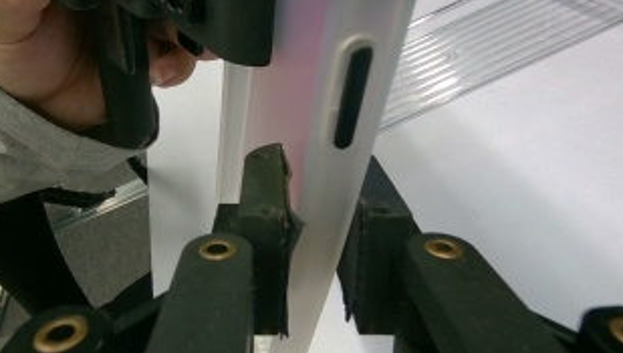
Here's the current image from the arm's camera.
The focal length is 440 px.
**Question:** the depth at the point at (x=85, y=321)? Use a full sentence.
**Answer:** The estimated depth of the point at (x=85, y=321) from the camera is 5.6 cm.

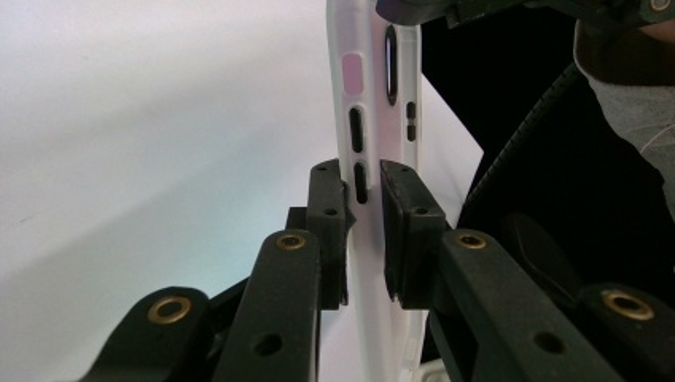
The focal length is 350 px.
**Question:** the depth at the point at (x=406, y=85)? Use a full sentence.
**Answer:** The estimated depth of the point at (x=406, y=85) from the camera is 14.2 cm.

